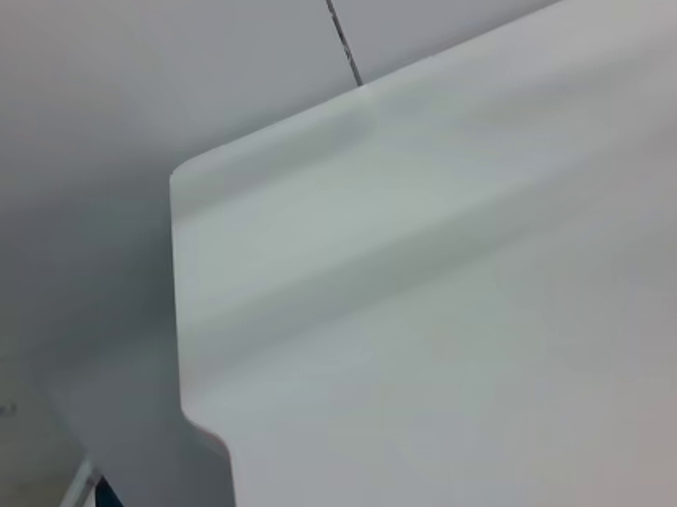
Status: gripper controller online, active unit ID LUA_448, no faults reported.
Question: More than 20 cm between the camera and the bare white table at [538, 351]? (yes/no)
Answer: Yes

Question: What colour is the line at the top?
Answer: The line at the top is dark grey.

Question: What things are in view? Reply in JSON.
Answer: ["pale flat surface with a rounded corner", "grey background", "thin dark line", "small dark object at the bottom left"]

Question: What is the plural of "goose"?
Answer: The plural of "goose" is "geese".

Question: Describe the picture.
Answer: A slightly blurry, tilted view shows a smooth, empty pale surface with a rounded corner and a notched edge, set against a grey background with a thin dark line at the top.

Question: Which is nearer to the camera, would you say: the surface at [613, 70] or the surface at [503, 328]?
Answer: The surface at [503, 328]

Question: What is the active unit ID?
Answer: The active unit ID is LUA_448.

Question: Tell me if the surface at [534, 76] is beyond 140 cm from the camera. (yes/no)
Answer: No

